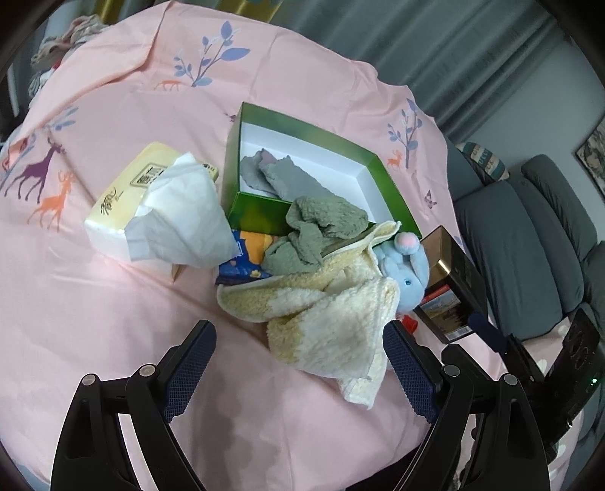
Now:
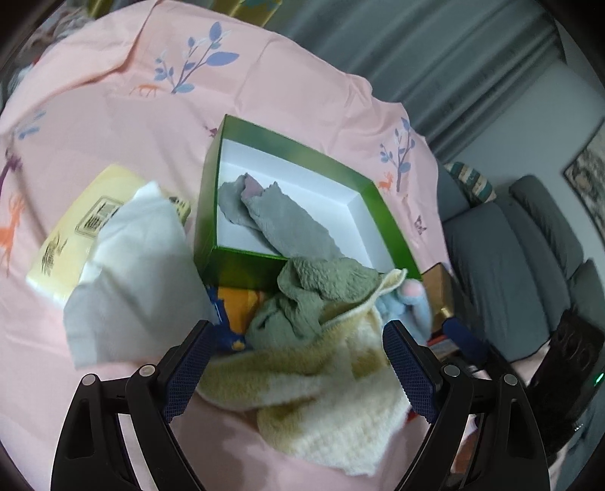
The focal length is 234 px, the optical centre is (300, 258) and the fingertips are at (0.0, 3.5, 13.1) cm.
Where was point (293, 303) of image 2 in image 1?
[297, 232]
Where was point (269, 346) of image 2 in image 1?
[279, 269]
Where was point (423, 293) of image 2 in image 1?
[420, 247]
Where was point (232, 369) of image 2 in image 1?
[249, 288]
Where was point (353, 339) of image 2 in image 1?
[350, 270]
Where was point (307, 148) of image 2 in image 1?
[317, 128]
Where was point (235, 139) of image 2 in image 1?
[252, 122]
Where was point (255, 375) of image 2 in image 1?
[266, 290]
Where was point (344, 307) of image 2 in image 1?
[342, 244]
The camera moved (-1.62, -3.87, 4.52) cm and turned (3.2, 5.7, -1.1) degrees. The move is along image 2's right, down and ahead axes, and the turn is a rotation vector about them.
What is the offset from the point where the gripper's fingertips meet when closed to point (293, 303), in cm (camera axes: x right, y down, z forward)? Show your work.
Same point in image 1: (297, 232)
Lens distortion: small
With the camera's turn undone = (297, 232) rotated by (-3.2, -5.7, 1.1) degrees = (274, 245)
Disparity in y = 245 - 303 = -58 px
Pixels from centre = 245 - 258 = -13 px
Depth = (focal length · move down - pixels from centre · move ahead) / disparity = (234 · (-3.87) - (-13) · 4.52) / (-58) = (-905.58 - (-58.76)) / (-58) = -846.82 / (-58) = 14.6 cm
Right of the camera = (x - centre x) · depth / focal length = (293 - 300) · 14.6 / 234 = -0.4 cm
Down from the camera = (y - centre y) · depth / focal length = (303 - 258) · 14.6 / 234 = 2.8 cm
Offset = (right, down, depth) - fingertips = (-0.4, 2.8, 14.6) - (0.0, 3.5, 13.1) = (-0.4, -0.7, 1.5) cm
Would the fingertips close on that exact spot? no
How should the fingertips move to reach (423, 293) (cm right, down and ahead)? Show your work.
Same point in image 1: (420, 247)
Lens distortion: too large to triangulate
Depth by eye ≈ 23.0 cm
Right of the camera ≈ 13.6 cm
Down from the camera ≈ 3.9 cm
Offset = (right, down, depth) - fingertips = (13.6, 3.9, 23.0) - (0.0, 3.5, 13.1) = (13.6, 0.4, 9.9) cm
Would the fingertips close on that exact spot? no
